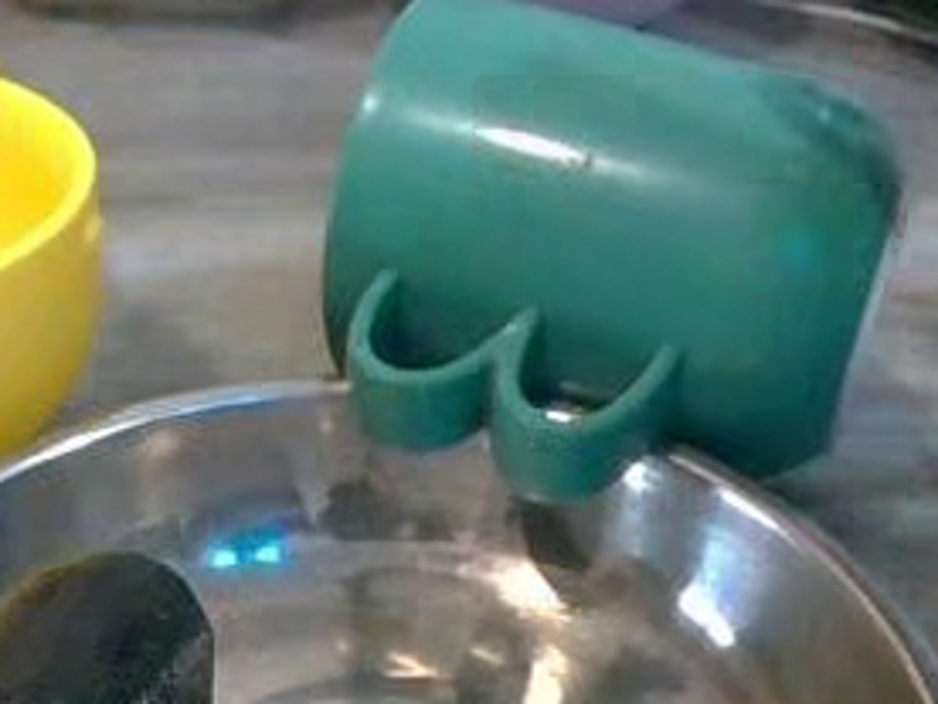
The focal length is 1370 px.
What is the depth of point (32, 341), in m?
0.226
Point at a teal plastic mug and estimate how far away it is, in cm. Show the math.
Position in the image: (606, 249)
Endpoints: (334, 196), (858, 339)
Size in the image = √((858 - 334)² + (339 - 196)²) = 543 px
Physical size ≈ 9.6 cm
Depth = focal length · physical size / size in the image = 1370 · 9.6 / 543 = 24.2 cm
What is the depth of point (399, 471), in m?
0.249
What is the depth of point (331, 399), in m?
0.245
